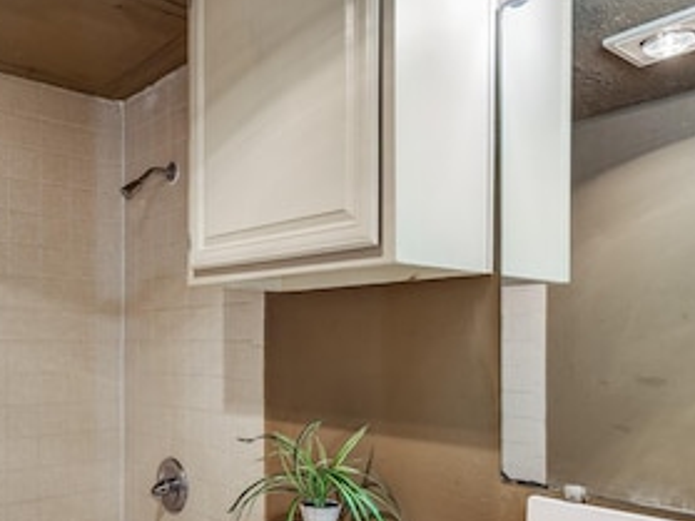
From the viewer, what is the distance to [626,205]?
1.35 m

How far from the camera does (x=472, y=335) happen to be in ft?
4.78

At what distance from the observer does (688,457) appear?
1.21 m

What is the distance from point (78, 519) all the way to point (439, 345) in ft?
5.26

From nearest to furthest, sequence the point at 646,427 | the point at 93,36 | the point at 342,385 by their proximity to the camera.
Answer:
the point at 646,427, the point at 342,385, the point at 93,36

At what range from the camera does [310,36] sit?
54.9 inches

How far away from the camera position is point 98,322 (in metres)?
2.38

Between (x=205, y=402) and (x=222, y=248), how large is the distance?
73cm

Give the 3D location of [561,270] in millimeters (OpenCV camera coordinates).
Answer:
(412, 32, 1398)

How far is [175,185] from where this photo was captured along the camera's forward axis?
2.29 meters

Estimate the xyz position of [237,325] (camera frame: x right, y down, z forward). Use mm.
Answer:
(-352, 206, 1986)

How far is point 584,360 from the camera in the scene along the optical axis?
1.36 meters

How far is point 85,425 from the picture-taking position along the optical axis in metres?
2.29

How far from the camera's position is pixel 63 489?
86.0 inches

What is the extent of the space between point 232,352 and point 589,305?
1.05 m

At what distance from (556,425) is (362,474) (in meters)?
0.49

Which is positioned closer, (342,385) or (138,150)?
(342,385)

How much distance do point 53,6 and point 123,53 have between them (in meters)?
0.34

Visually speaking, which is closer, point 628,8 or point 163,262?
point 628,8

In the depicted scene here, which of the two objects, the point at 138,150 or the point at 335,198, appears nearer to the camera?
the point at 335,198

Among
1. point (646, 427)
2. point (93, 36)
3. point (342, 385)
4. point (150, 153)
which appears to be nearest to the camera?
point (646, 427)

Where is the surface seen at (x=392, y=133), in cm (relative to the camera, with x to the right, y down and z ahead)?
(7, -22, 127)

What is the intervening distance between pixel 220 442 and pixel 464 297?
96 centimetres
